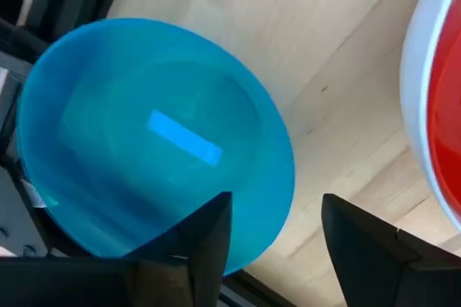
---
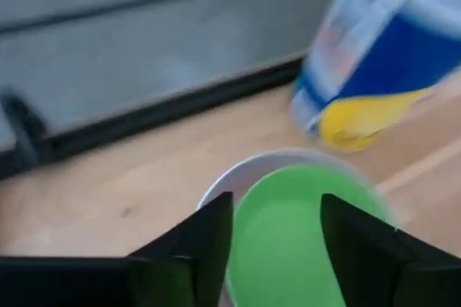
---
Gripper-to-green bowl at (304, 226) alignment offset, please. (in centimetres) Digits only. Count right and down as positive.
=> 2.5, 5.2
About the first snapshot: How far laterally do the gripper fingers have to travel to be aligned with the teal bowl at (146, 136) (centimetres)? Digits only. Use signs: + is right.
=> -6.7
